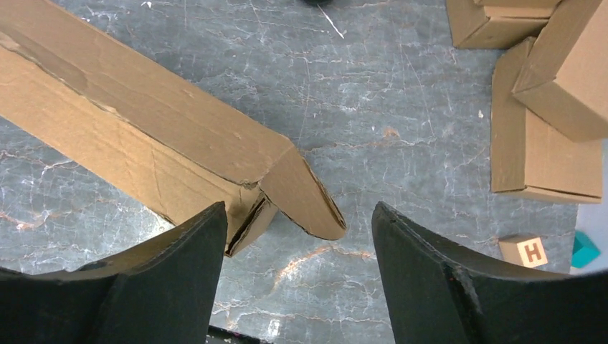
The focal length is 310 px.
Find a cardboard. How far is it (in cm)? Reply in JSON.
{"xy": [182, 152], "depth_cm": 13.6}
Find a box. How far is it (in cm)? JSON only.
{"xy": [545, 168], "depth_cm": 33.5}
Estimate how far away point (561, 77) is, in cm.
29.1
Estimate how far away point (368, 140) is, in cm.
37.4
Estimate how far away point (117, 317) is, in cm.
6.2
